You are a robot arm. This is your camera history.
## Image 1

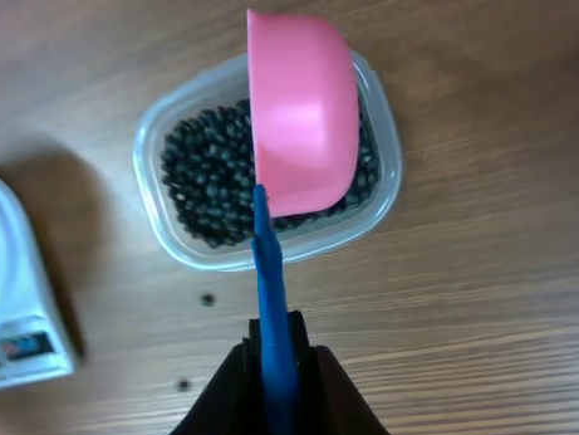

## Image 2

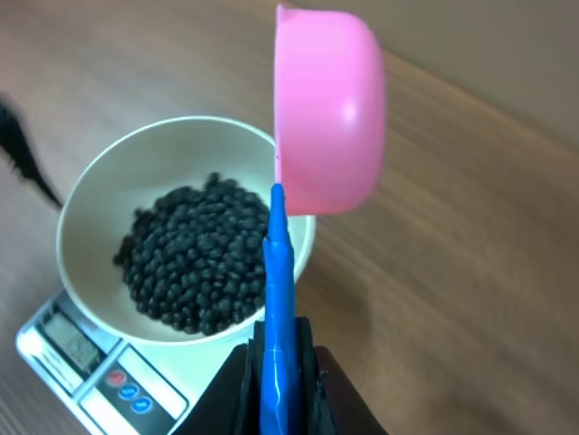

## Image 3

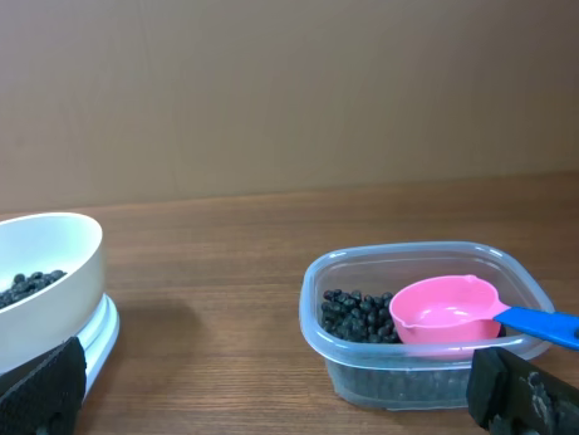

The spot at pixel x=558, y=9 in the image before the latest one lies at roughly 341 mm from the camera.
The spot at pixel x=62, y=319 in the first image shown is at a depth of 387 mm.
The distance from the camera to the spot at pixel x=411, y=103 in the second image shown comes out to 439 mm.
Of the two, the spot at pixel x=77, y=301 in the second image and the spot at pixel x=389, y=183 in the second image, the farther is the spot at pixel x=389, y=183 in the second image.
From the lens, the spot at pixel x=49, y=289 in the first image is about 375 mm away.
